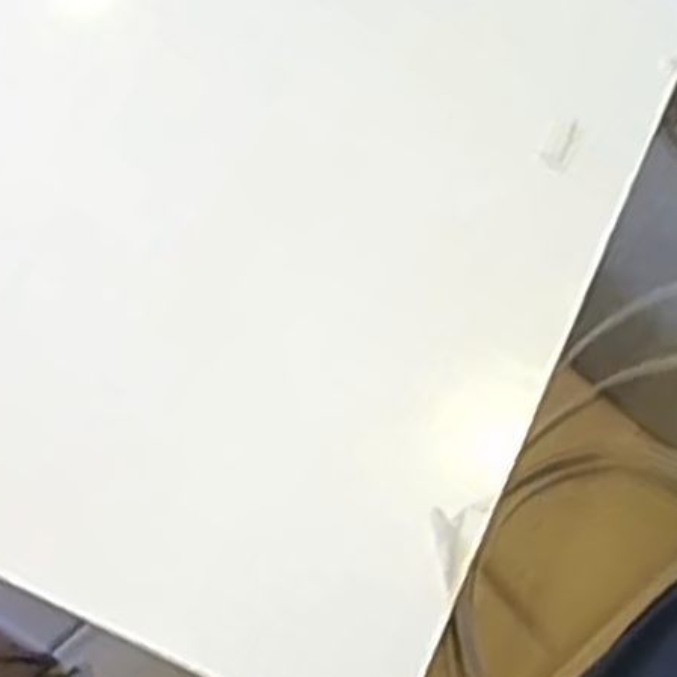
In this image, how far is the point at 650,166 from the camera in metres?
0.76

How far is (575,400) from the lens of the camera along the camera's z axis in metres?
0.74

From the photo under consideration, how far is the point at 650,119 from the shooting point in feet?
1.66

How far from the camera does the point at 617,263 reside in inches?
29.54

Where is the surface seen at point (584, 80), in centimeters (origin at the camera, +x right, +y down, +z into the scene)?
(10.6, -11.1, 51.4)

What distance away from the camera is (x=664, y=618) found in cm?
40.9

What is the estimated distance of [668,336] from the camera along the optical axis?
2.429 feet

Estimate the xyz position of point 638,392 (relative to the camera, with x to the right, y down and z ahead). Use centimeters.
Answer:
(18.6, 3.3, 73.9)

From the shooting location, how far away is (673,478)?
2.373 ft

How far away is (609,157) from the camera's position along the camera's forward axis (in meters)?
0.50

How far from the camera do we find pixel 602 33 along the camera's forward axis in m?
0.52
